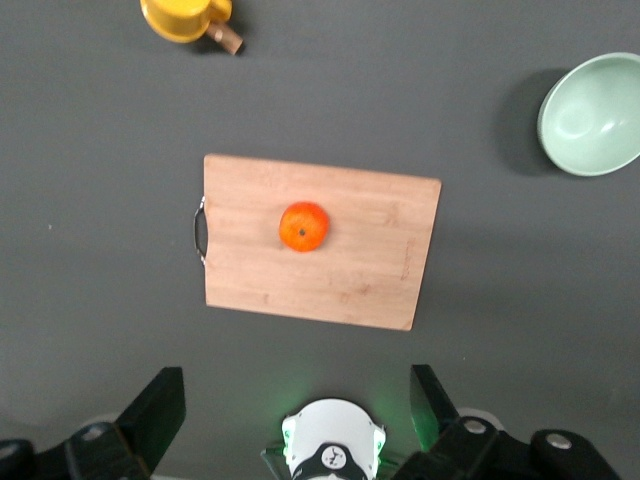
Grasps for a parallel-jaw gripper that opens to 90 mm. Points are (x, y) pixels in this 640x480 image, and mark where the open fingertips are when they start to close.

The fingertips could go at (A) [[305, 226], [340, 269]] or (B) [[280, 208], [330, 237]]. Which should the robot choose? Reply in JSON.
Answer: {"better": "B", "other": "finger_hits_object"}

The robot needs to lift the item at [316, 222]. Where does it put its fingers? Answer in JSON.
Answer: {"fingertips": [[276, 213], [332, 237]]}

